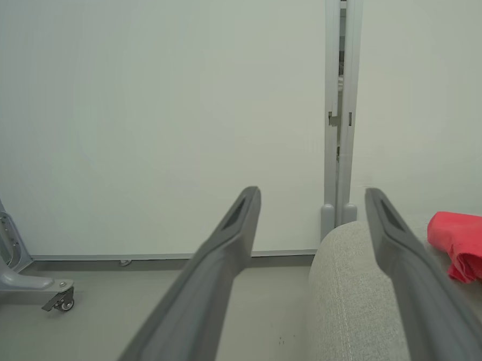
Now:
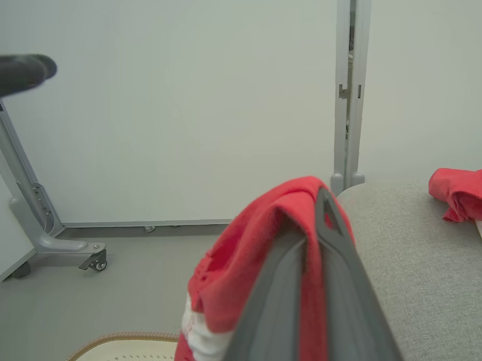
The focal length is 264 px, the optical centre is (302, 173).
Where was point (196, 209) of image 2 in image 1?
[175, 242]
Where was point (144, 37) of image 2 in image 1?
[120, 60]
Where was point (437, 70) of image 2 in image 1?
[431, 96]
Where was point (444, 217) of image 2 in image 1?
[448, 274]
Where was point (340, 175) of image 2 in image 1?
[330, 206]
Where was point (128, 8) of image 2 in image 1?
[103, 30]
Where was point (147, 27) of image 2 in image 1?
[123, 49]
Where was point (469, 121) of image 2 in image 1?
[466, 150]
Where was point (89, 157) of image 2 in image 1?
[59, 185]
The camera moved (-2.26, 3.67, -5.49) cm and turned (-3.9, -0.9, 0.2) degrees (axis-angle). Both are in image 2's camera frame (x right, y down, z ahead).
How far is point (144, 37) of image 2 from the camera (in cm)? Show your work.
Same point in image 1: (120, 60)
Lens distortion: small
Corrected for the turn = (120, 60) rotated by (3.9, 0.9, -0.2) degrees = (120, 40)
Disparity in x = 120 - 144 = -24 px
Pixels from centre = 120 - 302 = -182 px
Depth = (focal length × move right - pixels from centre × move ahead) / disparity = (264 × (-2.26) - (-182) × (-5.49)) / (-24) = (-596.64 - 999.18) / (-24) = -1595.82 / (-24) = 66.5 cm
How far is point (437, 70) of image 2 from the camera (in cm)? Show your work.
Same point in image 1: (431, 96)
Lens distortion: small
Corrected for the turn = (431, 96) rotated by (3.9, 0.9, -0.2) degrees = (439, 75)
Disparity in y = 75 - 70 = 5 px, too small to triangulate
Depth by eye ≈ 69.6 cm
